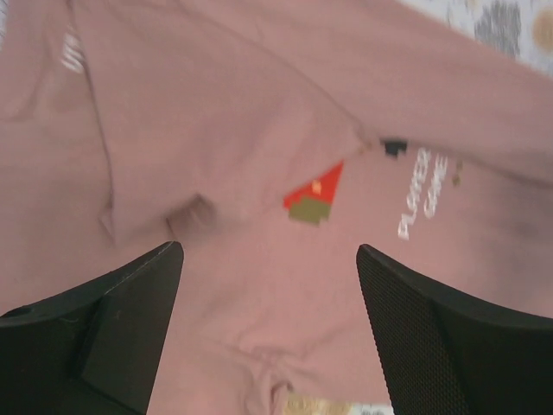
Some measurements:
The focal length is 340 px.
**Question:** Looking at this photo, what's the depth of the spot at (190, 358)?
**Answer:** Depth: 10.4 in.

**Question:** Is the spot at (513, 230) less than 30 in out from the lens?
**Answer:** yes

**Question:** I need to know which of the spot at (189, 192) and the spot at (525, 214) is farther from the camera.
**Answer:** Farther: the spot at (525, 214)

**Question:** From the camera, how far is the spot at (152, 194)?
**Answer:** 9.5 in, roughly.

**Question:** i need the depth for the spot at (105, 245)
**Answer:** The depth is 9.3 in.

**Question:** Find the depth of the spot at (212, 30).
**Answer:** I'd estimate 9.4 in.

